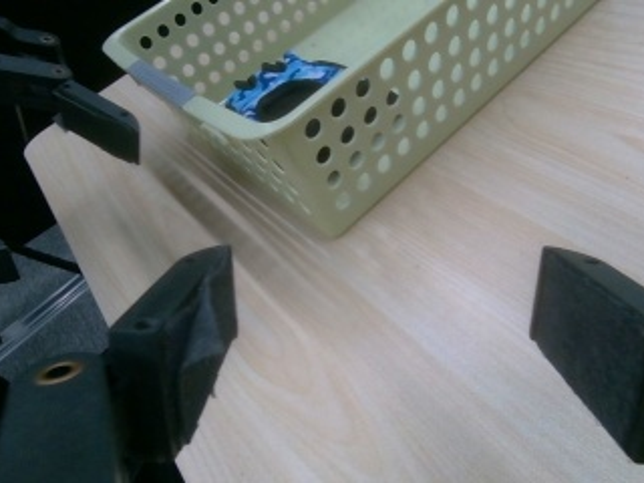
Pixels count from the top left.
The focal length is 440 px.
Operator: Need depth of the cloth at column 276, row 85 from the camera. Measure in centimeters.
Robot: 30.6 centimeters
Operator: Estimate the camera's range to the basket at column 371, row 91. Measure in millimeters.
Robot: 192 millimeters
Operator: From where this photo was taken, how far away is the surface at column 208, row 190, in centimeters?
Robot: 30.2 centimeters
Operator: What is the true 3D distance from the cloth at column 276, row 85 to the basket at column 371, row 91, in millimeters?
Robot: 133 millimeters
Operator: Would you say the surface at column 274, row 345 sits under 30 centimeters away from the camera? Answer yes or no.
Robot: Yes
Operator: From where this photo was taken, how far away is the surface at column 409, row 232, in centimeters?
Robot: 22.2 centimeters
